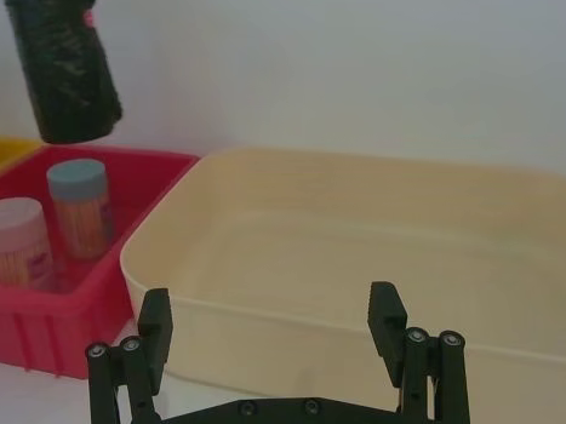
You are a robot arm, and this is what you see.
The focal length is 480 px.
Find the depth of point (21, 280). No need to be exact.
Answer: 0.34 m.
distance from point (489, 417) to point (508, 240)? No need to be exact.
Answer: 0.23 m.
Which is closest to the camera between point (489, 417) and point (508, 240)?
Answer: Point (489, 417).
